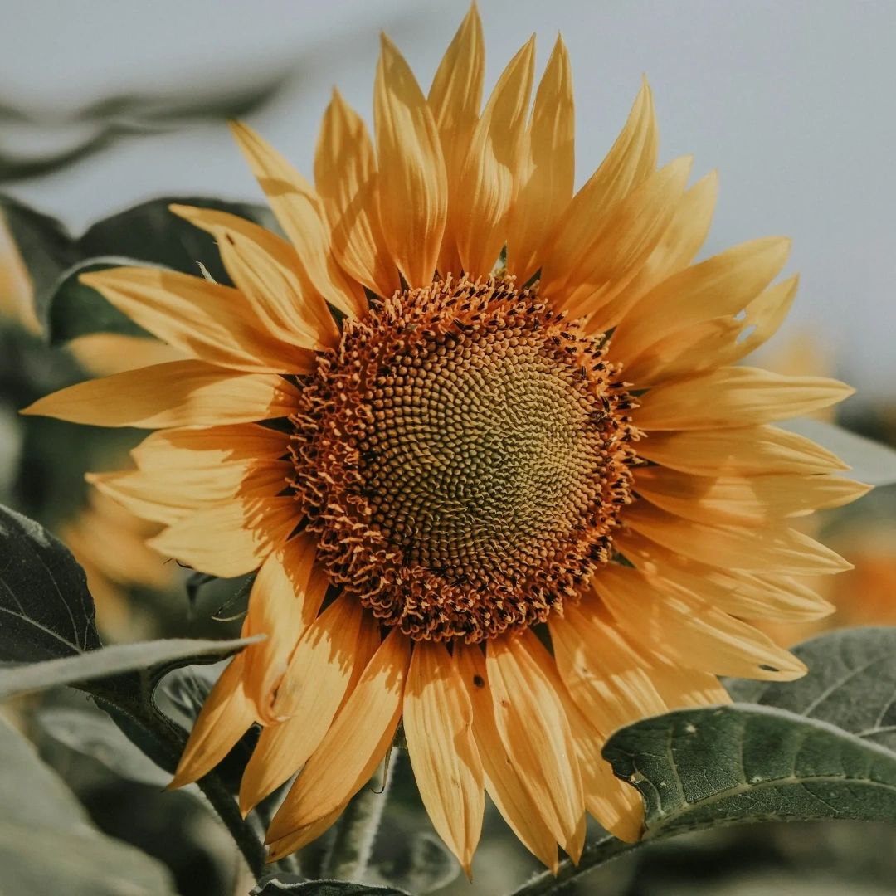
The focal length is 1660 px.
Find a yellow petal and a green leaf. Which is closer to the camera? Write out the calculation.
Yellow petal: pixel (172, 399), depth ≈ 37.0 cm
Green leaf: pixel (136, 248), depth ≈ 45.0 cm
Depths: 37.0 < 45.0
Answer: yellow petal
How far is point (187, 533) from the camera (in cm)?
36.5
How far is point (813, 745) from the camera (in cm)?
34.6
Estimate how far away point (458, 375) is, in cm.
41.9
